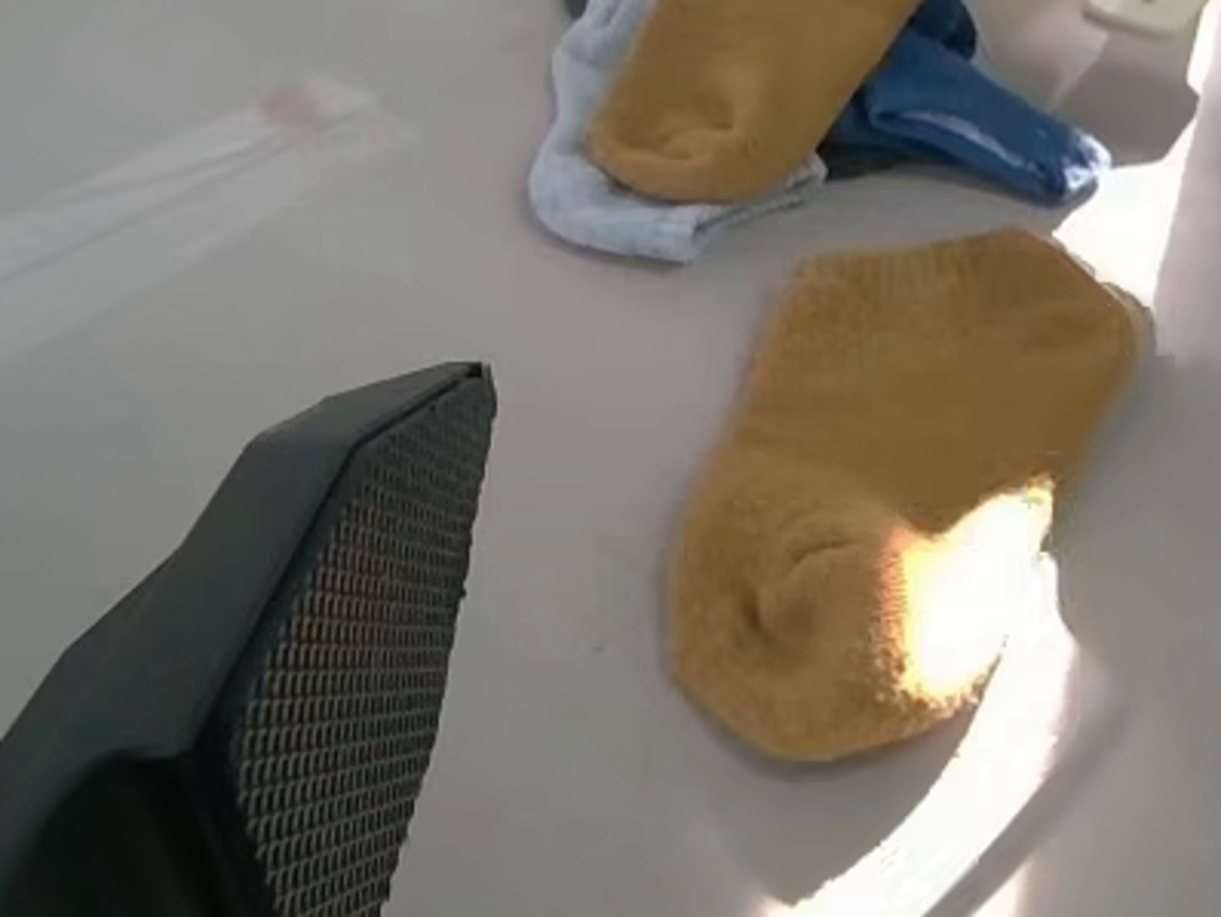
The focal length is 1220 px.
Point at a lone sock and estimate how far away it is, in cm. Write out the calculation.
Location: (891, 473)
Edges: (732, 416), (1037, 558)
Apparent span = sqrt((1037 - 732)^2 + (558 - 416)^2) = 336 px
True span ≈ 8.0 cm
Distance from the camera = focal length * true span / apparent span = 1220 * 8.0 / 336 = 29.0 cm
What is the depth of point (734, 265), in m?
0.36
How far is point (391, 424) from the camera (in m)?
0.08
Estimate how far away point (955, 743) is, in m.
0.23
